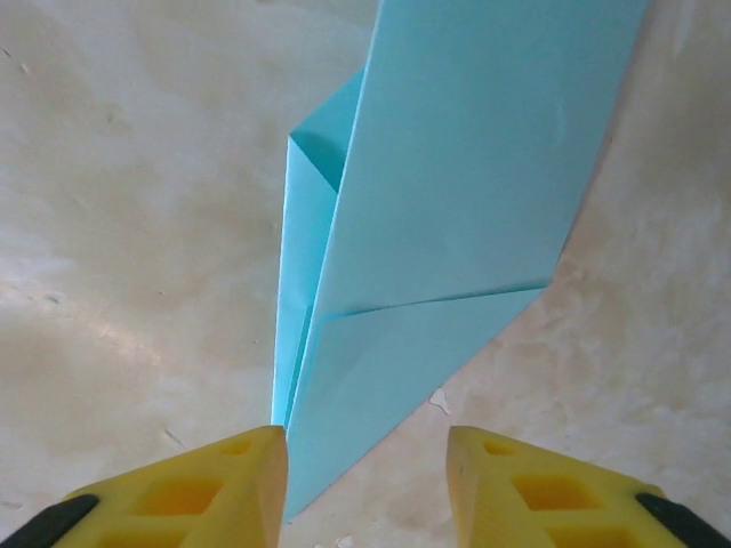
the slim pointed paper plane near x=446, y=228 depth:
5.0 inches
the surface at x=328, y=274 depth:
4.5 inches
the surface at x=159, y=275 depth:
4.4 inches
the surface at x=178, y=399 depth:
5.0 inches
